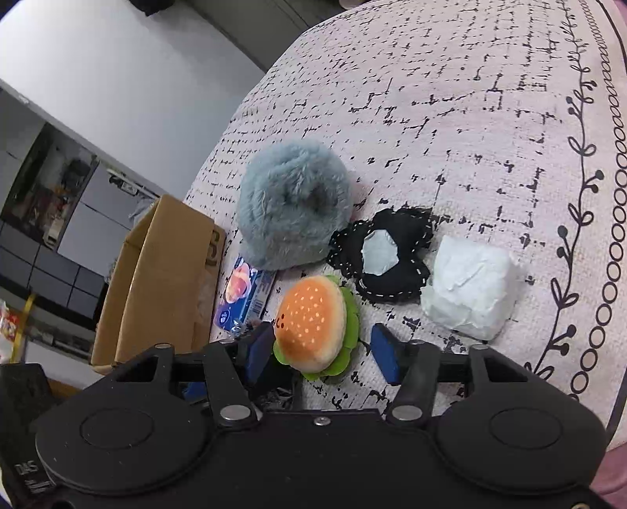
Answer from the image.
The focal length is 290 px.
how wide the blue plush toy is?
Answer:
7.5 cm.
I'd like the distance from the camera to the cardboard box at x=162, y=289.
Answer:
25.4 cm.
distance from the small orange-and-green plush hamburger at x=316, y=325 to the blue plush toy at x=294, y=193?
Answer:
8.3 cm.
